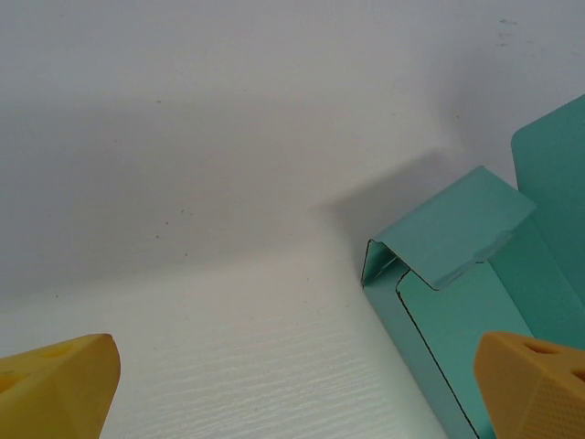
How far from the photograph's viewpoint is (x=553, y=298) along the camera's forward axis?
0.207 metres

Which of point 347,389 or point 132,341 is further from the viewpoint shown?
point 347,389

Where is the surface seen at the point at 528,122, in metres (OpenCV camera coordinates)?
(0.210, -0.085, 0.311)

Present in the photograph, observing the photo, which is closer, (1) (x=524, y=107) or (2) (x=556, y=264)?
(2) (x=556, y=264)

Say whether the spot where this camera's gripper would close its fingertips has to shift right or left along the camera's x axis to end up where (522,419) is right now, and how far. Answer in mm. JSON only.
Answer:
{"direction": "right", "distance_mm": 48}

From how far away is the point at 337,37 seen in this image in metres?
0.263

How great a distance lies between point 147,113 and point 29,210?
7.8 centimetres

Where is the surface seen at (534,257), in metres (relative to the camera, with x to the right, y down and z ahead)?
(0.143, 0.022, 0.207)

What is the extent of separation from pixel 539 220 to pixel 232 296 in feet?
0.569

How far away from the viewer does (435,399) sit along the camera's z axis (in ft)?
0.680

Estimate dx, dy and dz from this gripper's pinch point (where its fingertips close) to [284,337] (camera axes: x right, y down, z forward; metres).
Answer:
(-0.005, 0.030, 0.103)

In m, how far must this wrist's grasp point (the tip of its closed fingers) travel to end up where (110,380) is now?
0.048

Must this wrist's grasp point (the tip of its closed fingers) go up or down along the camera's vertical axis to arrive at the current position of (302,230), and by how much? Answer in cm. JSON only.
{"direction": "up", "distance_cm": 2.8}

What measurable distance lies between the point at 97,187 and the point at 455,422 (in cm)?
23.5

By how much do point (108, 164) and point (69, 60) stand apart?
0.208 feet

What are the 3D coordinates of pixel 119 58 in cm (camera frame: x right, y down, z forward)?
(-9.8, -9.3, 20.4)

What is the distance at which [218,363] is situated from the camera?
18.2 centimetres

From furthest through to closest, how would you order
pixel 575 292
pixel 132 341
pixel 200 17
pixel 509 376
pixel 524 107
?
pixel 524 107 > pixel 200 17 > pixel 575 292 > pixel 132 341 > pixel 509 376

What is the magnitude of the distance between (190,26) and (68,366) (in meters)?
0.215

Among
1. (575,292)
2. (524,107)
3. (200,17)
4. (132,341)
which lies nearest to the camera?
(132,341)

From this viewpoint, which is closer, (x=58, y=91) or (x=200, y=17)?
(x=58, y=91)

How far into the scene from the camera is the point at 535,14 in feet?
1.166

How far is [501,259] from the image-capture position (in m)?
0.228

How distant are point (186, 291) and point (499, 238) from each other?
0.158m

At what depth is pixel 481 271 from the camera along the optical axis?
238mm

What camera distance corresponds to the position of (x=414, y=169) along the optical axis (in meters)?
0.256

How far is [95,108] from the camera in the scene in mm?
193
